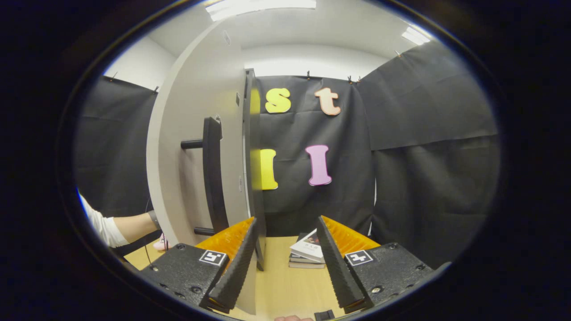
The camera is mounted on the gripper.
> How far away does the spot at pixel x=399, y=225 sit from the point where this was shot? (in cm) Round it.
About 63 centimeters.
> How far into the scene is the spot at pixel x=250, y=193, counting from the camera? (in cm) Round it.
Somewhere near 39 centimeters.
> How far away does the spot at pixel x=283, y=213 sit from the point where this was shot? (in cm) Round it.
Roughly 88 centimeters from the viewpoint.
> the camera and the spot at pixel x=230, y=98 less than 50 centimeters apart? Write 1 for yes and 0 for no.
1
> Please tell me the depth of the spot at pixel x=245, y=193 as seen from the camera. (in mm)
392 millimeters.
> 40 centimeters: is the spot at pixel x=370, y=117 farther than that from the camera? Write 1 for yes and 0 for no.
1
